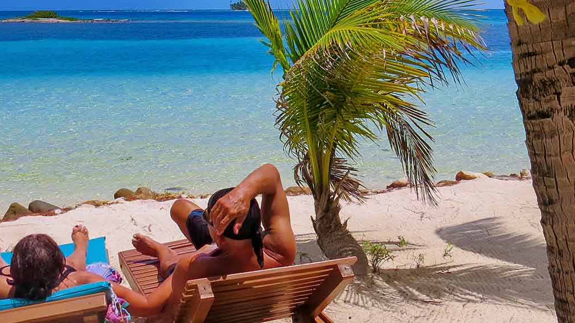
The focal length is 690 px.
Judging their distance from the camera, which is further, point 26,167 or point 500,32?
point 500,32

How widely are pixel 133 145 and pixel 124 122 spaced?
95.9 inches

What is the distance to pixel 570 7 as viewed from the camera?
1.36 m

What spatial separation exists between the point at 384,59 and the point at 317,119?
65 centimetres

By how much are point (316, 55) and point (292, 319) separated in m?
1.64

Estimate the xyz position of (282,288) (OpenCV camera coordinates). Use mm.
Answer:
(-19, 575, 3110)

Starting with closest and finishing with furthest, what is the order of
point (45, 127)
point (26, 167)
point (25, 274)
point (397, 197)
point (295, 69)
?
point (25, 274) → point (295, 69) → point (397, 197) → point (26, 167) → point (45, 127)

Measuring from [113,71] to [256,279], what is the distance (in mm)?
22894

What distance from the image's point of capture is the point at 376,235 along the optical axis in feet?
20.3

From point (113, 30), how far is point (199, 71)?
33098mm

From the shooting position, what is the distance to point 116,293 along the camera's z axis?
11.2ft

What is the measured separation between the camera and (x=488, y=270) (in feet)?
16.5

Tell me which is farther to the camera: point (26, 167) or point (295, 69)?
point (26, 167)

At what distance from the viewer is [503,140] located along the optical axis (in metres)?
11.5

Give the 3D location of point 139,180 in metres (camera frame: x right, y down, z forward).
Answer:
(-1.92, 0.25, 9.15)

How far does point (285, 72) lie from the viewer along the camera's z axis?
4764 millimetres

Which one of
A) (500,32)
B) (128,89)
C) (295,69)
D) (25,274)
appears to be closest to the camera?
(25,274)

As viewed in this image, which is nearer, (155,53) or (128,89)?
(128,89)

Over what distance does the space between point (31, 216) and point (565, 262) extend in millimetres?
6396

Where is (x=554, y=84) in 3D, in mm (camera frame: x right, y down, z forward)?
(558, -160, 1401)

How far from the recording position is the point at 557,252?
4.88 feet

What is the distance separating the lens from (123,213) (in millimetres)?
6863

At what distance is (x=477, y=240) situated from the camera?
19.1ft
